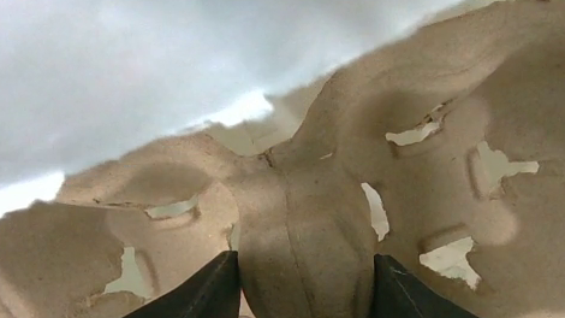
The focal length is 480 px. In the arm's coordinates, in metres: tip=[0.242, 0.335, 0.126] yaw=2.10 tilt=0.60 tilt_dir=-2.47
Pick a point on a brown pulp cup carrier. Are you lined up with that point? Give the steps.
Brown pulp cup carrier: at (316, 251)
Where the gripper would land if it went straight down: (304, 261)
Offset right in the image: about 0.005 m
Offset up in the image: about 0.013 m
Image right, in the arm's axes = (cos(yaw), sin(yaw)) = (cos(2.10), sin(2.10)) = (-0.505, 0.863)
Image up, in the arm's axes = (-sin(yaw), cos(yaw)) = (-0.863, -0.505)
Move = offset right * image right + offset up * image up = 0.005 * (-0.505, 0.863) + 0.013 * (-0.863, -0.505) = (-0.014, -0.002) m
Goal = tip + move = (0.242, 0.335) + (-0.014, -0.002) = (0.228, 0.333) m
Distance to move = sqrt((-0.014)^2 + (-0.002)^2) = 0.014 m
Lined up (within 0.02 m)? 0.014 < 0.02, so yes
